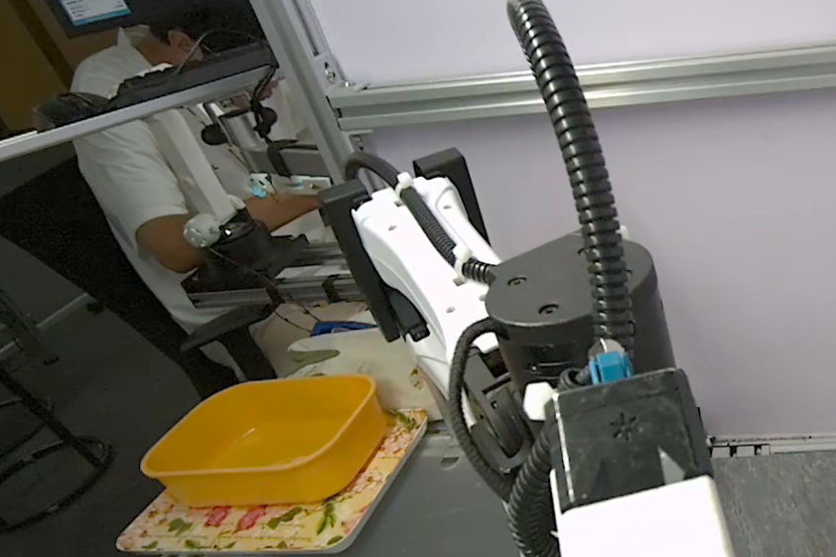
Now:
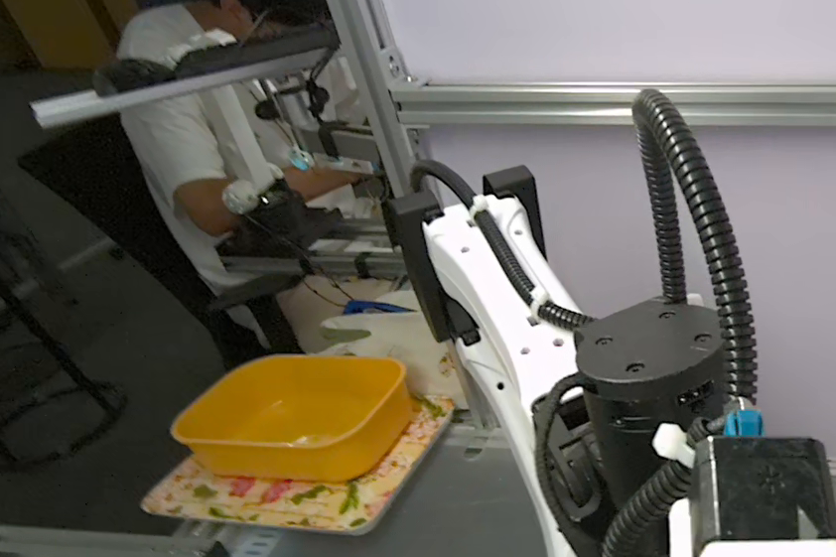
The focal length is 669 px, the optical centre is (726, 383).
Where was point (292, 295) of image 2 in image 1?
[264, 326]
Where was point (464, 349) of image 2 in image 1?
[414, 346]
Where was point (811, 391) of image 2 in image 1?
[784, 367]
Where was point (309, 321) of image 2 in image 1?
[280, 349]
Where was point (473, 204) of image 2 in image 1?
[398, 183]
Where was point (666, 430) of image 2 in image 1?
moved
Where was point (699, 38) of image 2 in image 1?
[634, 15]
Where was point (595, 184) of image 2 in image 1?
[545, 175]
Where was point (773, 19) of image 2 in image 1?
out of view
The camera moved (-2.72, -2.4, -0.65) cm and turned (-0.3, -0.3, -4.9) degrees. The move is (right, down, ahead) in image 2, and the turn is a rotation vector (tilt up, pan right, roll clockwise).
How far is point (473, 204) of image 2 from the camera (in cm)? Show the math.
Match in image 1: (398, 183)
Lens distortion: small, but non-square pixels can throw off triangulation
Estimated depth ≈ 41.8 cm
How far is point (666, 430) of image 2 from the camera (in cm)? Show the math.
Match in image 1: it moved, so can't triangulate
Estimated depth ≈ 22.8 cm
